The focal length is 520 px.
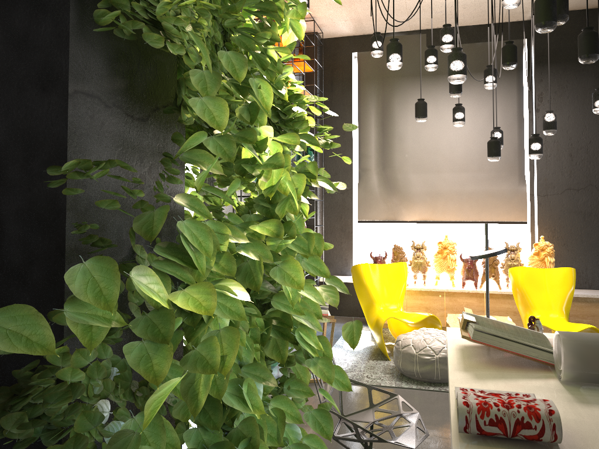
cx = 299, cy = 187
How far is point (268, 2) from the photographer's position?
1.26 meters

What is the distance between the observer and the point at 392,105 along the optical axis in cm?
710

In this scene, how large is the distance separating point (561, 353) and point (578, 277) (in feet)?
16.0

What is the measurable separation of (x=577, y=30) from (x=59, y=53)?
6.80m

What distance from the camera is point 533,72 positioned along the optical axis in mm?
6558

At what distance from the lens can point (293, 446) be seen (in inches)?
40.0

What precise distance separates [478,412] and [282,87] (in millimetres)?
1091

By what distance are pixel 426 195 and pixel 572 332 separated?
4958 millimetres

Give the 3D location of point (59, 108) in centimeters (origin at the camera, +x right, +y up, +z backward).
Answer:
(-47, 15, -102)

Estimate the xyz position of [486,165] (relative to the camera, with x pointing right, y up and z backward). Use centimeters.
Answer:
(245, 28, -677)

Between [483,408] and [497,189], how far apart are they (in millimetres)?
5611

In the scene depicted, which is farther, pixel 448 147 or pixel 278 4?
pixel 448 147

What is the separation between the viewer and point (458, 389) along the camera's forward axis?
6.30 feet

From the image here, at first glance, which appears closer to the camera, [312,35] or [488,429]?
[488,429]

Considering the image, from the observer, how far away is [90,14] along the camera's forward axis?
1080mm

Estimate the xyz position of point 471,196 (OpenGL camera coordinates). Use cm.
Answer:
(226, -12, -680)

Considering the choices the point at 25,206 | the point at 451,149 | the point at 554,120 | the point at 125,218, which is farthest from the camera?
the point at 451,149

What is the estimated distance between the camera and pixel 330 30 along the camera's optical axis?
7101mm

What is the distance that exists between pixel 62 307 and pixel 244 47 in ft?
2.47

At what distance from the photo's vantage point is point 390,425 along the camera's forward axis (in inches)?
98.4

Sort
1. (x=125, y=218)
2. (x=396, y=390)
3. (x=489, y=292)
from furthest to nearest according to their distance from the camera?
(x=489, y=292)
(x=396, y=390)
(x=125, y=218)

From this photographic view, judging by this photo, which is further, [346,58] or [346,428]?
[346,58]

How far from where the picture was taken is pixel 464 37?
691cm
